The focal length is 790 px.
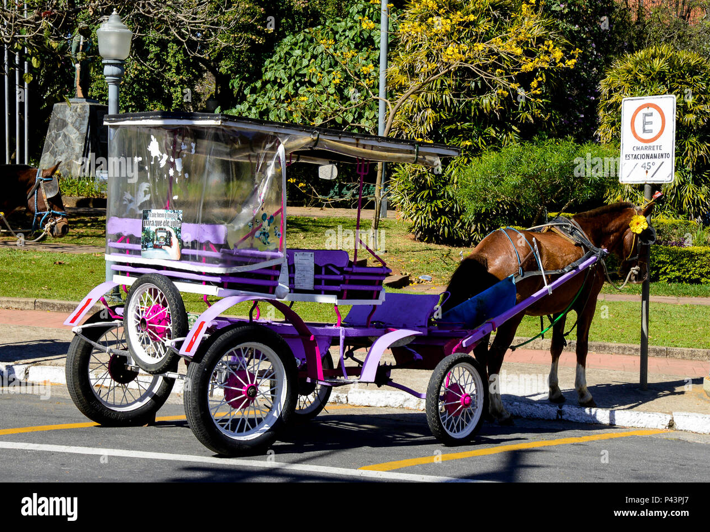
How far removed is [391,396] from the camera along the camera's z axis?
822cm

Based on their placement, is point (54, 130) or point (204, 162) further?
point (54, 130)

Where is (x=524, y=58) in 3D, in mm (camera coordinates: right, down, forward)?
(3784, -4632, 17609)

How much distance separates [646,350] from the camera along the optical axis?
8656mm

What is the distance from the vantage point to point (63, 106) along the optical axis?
24.0 metres

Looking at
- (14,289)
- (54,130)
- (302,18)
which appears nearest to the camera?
(14,289)

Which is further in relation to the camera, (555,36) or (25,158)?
(25,158)

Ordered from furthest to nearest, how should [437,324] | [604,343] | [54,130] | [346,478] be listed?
[54,130] → [604,343] → [437,324] → [346,478]

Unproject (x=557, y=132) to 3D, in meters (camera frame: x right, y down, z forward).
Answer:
(5.29, -3.50, 20.62)

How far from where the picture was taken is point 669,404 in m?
8.15

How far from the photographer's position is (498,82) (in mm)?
18578

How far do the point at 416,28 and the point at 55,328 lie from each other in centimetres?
1044

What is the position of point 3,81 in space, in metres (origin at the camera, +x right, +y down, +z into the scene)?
(-15.57, -8.17, 35.00)

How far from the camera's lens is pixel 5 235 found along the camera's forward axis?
1698cm

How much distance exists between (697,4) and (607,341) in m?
29.8

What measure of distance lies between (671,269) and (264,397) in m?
13.3

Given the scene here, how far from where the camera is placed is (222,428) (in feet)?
18.9

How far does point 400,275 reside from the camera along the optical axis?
610 inches

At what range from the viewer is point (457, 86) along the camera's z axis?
1911cm

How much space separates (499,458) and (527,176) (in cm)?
1114

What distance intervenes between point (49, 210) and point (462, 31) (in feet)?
37.0

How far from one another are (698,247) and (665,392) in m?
9.56

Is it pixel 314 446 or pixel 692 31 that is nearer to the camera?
pixel 314 446
